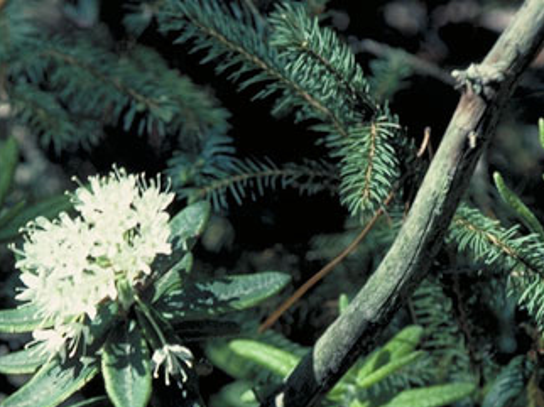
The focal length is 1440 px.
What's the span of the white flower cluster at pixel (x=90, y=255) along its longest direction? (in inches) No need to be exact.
2
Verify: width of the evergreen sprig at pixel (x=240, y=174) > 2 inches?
no
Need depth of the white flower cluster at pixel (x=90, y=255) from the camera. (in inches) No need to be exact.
15
